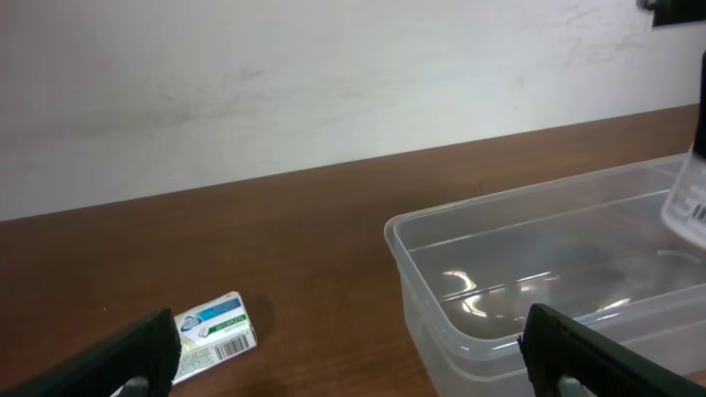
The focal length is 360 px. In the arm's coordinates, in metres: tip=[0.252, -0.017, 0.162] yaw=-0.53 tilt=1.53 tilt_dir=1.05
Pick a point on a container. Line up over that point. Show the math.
Container: at (563, 243)
Spot straight below the gripper: below the image
Gap right in the image ~ 0.180 m
Gap up in the image ~ 0.203 m
Image right, in the arm's axes = (cos(yaw), sin(yaw)) = (cos(-0.53), sin(-0.53)) = (0.863, -0.506)
Image up, in the arm's axes = (-sin(yaw), cos(yaw)) = (0.506, 0.863)
Move = gap right * image right + gap up * image up = 0.180 * (0.863, -0.506) + 0.203 * (0.506, 0.863) = (0.258, 0.084) m
Target = tip + move = (0.252, -0.017) + (0.258, 0.084) = (0.510, 0.067) m
Distance to move = sqrt(0.258**2 + 0.084**2) = 0.271 m
Lined up before moving (within 0.02 m)? 0.271 >= 0.02, so no
